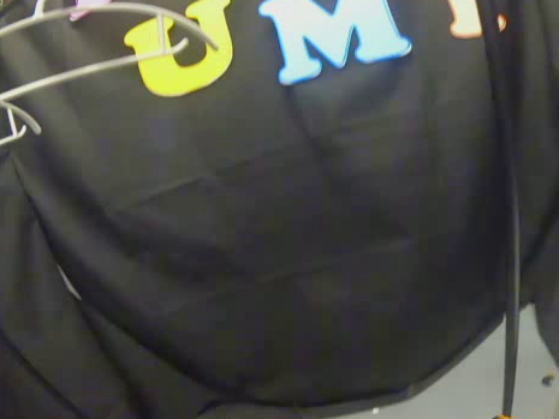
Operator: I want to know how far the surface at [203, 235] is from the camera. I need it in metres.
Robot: The surface at [203, 235] appears at a camera distance of 1.081 m.
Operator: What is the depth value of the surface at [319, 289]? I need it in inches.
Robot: The distance between the lens and the surface at [319, 289] is 43.8 in.
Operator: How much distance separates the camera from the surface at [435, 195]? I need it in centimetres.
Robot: The distance between the lens and the surface at [435, 195] is 104.4 cm.
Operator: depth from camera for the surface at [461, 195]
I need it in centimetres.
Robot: The camera is separated from the surface at [461, 195] by 104.1 cm.
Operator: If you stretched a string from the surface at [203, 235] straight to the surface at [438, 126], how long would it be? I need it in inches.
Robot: Measured point to point, the surface at [203, 235] and the surface at [438, 126] are 29.3 in apart.
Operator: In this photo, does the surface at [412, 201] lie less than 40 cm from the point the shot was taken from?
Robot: No.
